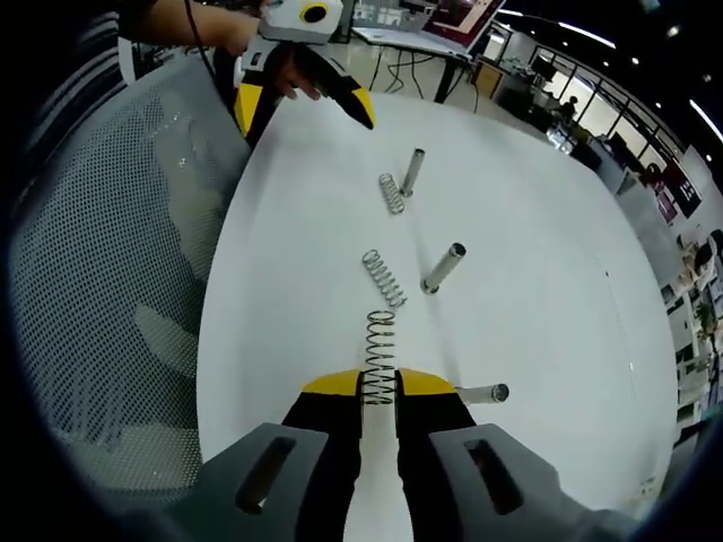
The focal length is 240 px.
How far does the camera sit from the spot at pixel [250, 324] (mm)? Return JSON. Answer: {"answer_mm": 164}
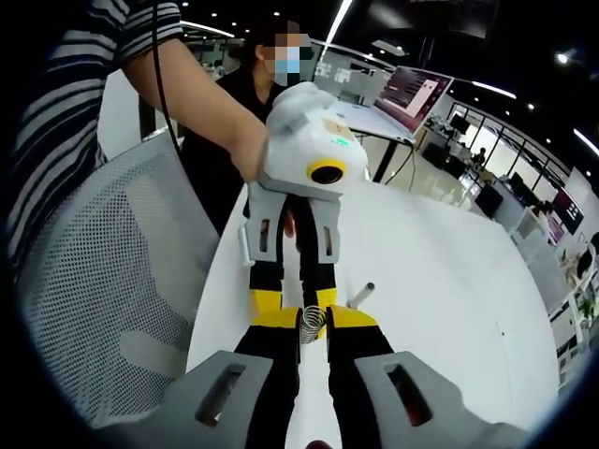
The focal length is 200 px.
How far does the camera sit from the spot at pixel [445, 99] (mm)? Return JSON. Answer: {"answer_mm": 3775}
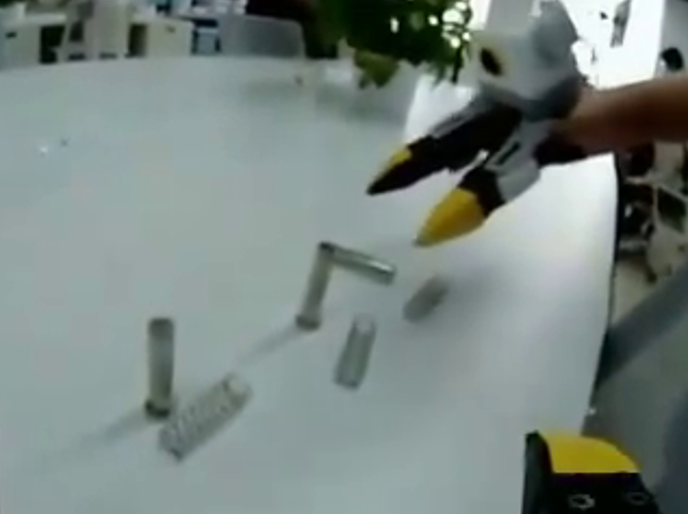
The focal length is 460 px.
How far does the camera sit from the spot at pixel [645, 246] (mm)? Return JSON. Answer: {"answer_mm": 2741}
